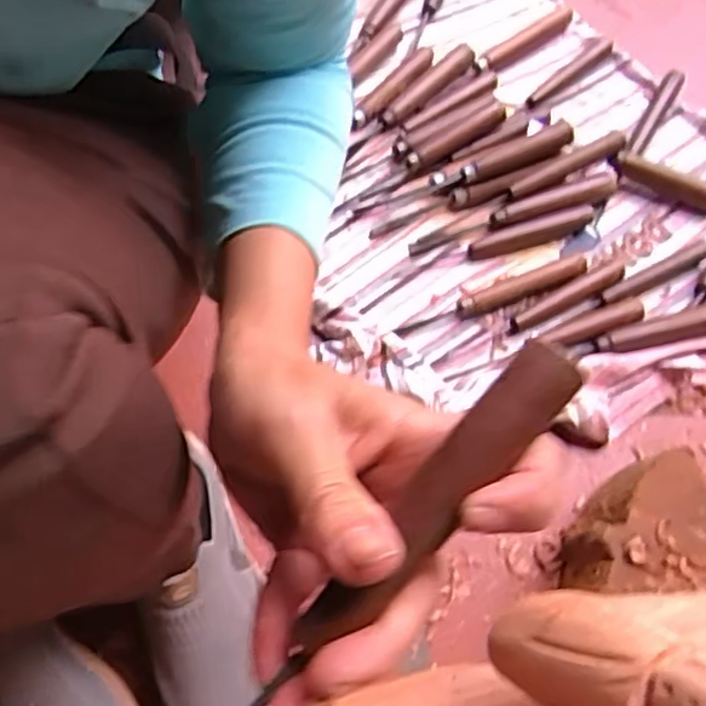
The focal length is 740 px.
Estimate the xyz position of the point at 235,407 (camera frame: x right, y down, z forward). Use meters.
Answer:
(-0.036, 0.016, 0.219)

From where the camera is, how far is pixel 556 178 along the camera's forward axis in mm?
698

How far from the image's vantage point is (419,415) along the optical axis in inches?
8.34

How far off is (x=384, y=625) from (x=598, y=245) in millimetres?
568

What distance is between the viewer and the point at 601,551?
0.500 meters

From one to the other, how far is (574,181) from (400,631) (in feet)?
1.981

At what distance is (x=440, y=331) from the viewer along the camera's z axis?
2.039 ft

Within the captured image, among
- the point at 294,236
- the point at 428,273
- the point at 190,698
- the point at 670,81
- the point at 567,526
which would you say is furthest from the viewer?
the point at 670,81

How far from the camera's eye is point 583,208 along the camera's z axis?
2.281 ft

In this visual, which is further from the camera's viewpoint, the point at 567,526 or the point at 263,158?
the point at 567,526

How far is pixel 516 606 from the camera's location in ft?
1.177

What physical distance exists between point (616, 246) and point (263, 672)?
59.0cm

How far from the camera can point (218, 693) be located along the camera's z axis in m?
0.424

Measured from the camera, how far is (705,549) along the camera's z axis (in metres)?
0.511

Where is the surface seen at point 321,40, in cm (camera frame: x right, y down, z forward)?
(-1.6, -14.2, 34.4)

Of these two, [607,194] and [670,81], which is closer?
[607,194]

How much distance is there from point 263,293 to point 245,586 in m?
0.256

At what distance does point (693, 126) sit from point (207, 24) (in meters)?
0.593

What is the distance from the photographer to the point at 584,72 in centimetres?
79.2

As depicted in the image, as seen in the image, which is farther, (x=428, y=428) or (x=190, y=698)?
(x=190, y=698)

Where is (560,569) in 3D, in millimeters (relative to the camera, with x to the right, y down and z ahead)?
(146, 156, 549)

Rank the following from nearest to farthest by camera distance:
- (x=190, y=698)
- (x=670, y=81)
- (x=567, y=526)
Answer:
(x=190, y=698) → (x=567, y=526) → (x=670, y=81)

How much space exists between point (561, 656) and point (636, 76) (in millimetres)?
660
